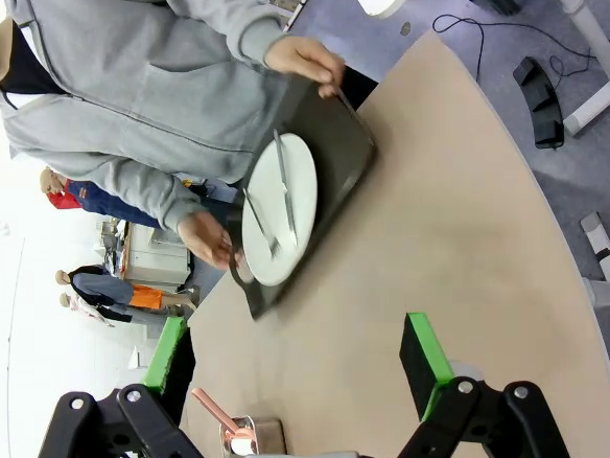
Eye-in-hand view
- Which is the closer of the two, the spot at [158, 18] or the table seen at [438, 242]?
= table seen at [438, 242]
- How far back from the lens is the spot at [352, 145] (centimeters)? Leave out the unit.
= 48.5
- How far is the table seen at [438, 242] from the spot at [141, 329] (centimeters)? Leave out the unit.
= 505.0
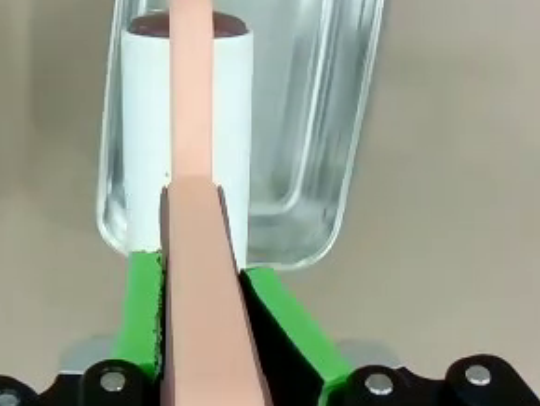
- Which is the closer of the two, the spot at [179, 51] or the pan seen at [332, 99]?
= spot at [179, 51]
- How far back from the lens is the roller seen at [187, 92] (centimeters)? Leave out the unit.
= 18.0
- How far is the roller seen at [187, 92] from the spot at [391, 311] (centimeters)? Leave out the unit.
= 31.0
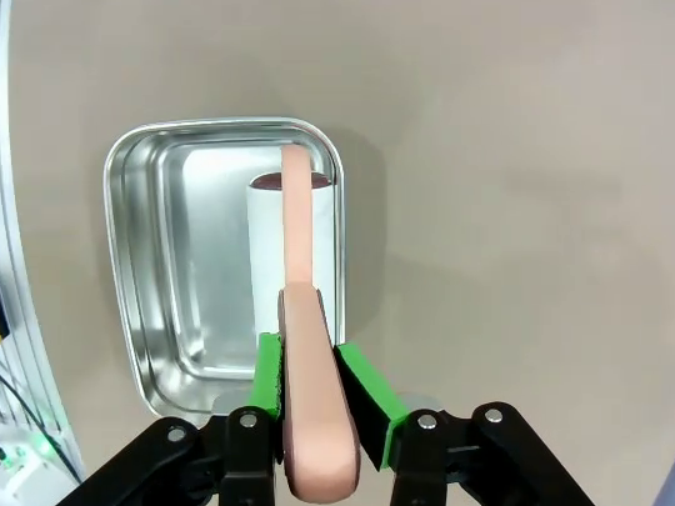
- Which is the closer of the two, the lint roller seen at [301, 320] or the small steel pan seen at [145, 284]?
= lint roller
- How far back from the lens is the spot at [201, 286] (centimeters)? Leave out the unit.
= 29.5
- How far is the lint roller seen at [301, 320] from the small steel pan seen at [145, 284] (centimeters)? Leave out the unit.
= 15.5
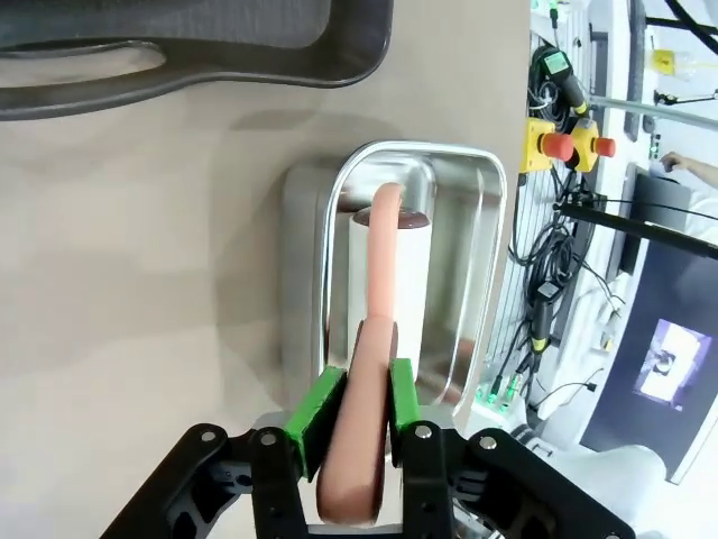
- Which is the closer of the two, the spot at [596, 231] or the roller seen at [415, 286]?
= roller seen at [415, 286]
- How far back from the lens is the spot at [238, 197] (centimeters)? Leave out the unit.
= 18.6
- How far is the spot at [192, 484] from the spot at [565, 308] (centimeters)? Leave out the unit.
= 95.6
